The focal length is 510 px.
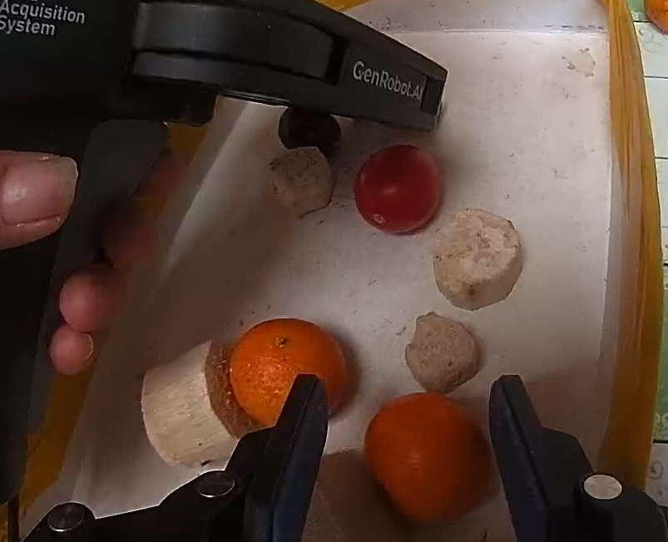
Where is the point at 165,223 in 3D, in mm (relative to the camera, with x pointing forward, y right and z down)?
(224, -77, -21)

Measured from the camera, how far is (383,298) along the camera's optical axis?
17.6cm

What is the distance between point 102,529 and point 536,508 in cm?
7.2

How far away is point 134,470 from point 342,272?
0.364ft

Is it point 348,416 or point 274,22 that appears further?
point 348,416

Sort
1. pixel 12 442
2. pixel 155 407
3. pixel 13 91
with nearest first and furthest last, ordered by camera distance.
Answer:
pixel 13 91 → pixel 12 442 → pixel 155 407

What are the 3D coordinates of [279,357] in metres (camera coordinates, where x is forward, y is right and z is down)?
(0.145, -0.016, 0.025)

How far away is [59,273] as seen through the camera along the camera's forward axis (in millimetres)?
107

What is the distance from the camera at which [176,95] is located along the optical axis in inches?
3.40

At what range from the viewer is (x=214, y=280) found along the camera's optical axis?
0.207 metres

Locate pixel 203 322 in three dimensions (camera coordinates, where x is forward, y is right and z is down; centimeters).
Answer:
(19.8, -5.2, 2.1)

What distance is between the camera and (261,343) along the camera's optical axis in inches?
5.87

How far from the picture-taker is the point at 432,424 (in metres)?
0.115

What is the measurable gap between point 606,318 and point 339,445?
0.304 feet

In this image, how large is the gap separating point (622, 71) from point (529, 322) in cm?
9.5

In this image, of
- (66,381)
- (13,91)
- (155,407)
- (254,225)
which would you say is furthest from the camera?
(254,225)

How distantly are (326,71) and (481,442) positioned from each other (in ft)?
0.308

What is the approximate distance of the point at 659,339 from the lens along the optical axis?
0.302 feet

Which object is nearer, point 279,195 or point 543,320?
point 543,320

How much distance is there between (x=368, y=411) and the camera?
0.157 metres

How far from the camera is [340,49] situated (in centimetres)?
9.3

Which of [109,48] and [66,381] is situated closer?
[109,48]

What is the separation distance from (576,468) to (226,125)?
0.740ft
